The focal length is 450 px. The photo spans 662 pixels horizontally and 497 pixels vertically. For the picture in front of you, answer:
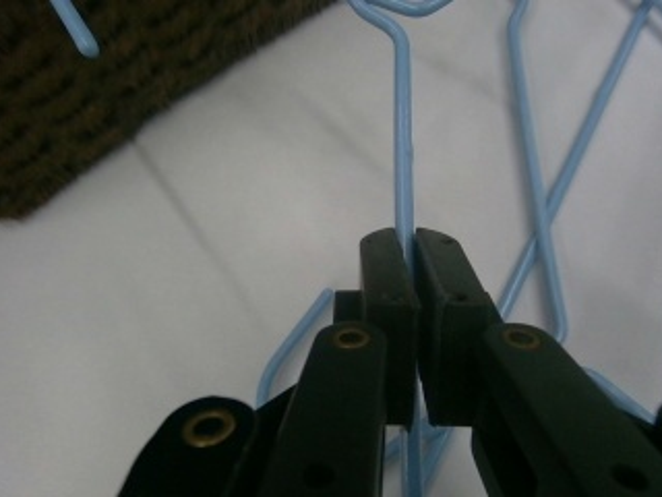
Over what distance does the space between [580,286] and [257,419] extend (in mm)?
123

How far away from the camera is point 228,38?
7.78 inches

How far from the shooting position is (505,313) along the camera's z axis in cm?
14.4

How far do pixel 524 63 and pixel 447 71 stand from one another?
3.0 centimetres

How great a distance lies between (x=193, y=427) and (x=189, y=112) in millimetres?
181

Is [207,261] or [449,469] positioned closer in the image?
[449,469]

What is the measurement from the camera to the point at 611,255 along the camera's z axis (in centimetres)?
14.2

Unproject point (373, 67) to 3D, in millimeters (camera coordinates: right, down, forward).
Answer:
(19, -78, 193)

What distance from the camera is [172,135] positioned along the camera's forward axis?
20.9cm

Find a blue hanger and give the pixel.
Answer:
(402, 156)

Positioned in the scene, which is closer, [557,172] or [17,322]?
[557,172]

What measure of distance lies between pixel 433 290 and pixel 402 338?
0.01 metres

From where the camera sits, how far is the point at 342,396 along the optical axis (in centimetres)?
6.1

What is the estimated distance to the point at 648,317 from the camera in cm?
13.3

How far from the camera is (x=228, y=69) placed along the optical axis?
21.4 centimetres

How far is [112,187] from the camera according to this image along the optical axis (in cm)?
20.8

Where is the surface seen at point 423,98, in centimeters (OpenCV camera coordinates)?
(3.8, -6.1, 18.1)

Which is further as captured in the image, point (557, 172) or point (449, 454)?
point (557, 172)
